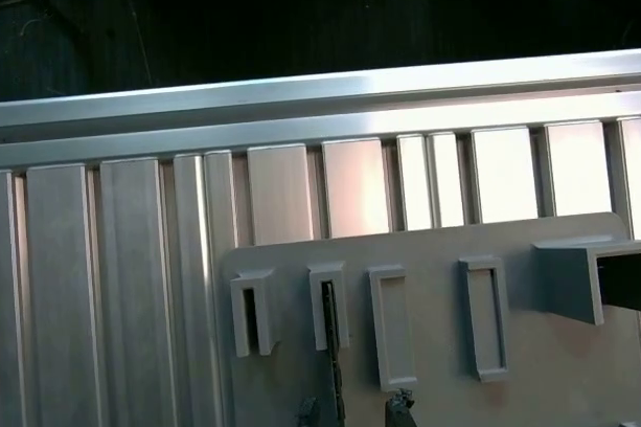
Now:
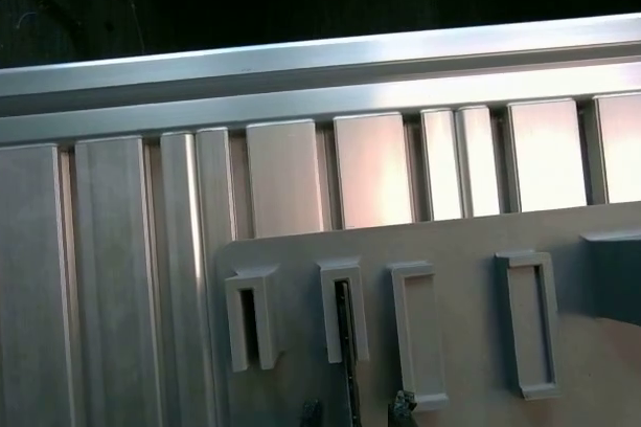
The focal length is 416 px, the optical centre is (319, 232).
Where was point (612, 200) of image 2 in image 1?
[558, 212]
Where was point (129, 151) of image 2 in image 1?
[146, 170]
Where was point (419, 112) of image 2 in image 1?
[396, 137]
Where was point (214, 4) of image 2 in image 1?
[214, 12]
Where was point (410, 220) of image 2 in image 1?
[387, 229]
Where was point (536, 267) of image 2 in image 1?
[492, 270]
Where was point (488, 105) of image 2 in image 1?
[455, 131]
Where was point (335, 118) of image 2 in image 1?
[323, 143]
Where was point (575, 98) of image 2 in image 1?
[528, 126]
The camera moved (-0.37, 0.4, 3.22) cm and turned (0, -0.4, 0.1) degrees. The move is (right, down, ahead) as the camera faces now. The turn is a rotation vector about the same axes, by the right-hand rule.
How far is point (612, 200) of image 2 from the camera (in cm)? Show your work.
Same point in image 1: (558, 212)
Lens distortion: small
Without the rotation = (558, 212) rotated by (0, 0.4, -0.1) degrees = (562, 211)
Parallax in x = 562 - 612 = -50 px
Pixels from centre = 562 - 319 = 243 px
Depth = (focal length · move right - pixels from centre · move ahead) / parallax = (416 · (-0.37) - 243 · 3.22) / (-50) = (-153.92 - 782.46) / (-50) = -936.38 / (-50) = 18.7 cm
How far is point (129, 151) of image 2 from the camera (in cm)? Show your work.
Same point in image 1: (146, 170)
Lens distortion: small
Without the rotation = (146, 170) rotated by (0, 0.4, -0.1) degrees = (149, 170)
Parallax in x = 149 - 129 = 20 px
Pixels from centre = 149 - 319 = -170 px
Depth = (focal length · move right - pixels from centre · move ahead) / parallax = (416 · (-0.37) - (-170) · 3.22) / 20 = (-153.92 - (-547.4)) / 20 = 393.48 / 20 = 19.7 cm
